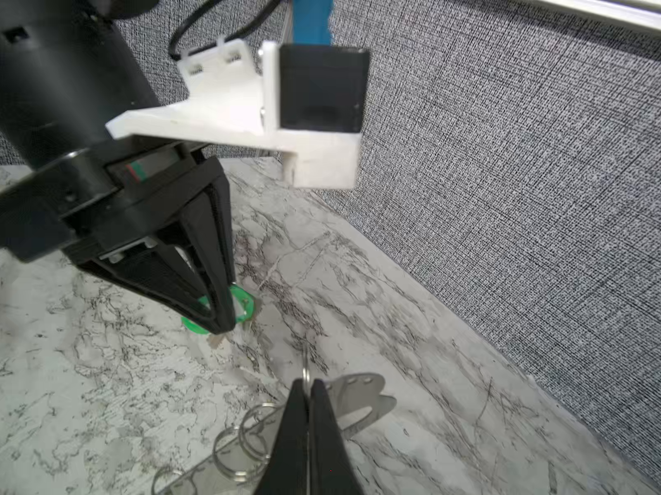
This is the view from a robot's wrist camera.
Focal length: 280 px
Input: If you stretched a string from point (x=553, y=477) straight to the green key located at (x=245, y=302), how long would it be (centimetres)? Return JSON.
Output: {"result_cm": 48.0}
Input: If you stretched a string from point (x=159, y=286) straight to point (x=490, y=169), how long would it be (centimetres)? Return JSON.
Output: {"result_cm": 56.4}
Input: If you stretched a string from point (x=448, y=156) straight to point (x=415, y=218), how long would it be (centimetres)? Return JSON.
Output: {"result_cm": 13.8}
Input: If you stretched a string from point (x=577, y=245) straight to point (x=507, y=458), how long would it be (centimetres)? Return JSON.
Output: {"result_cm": 32.3}
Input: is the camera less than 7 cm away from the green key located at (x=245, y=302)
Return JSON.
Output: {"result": false}
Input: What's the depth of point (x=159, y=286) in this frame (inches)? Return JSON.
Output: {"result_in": 5.5}
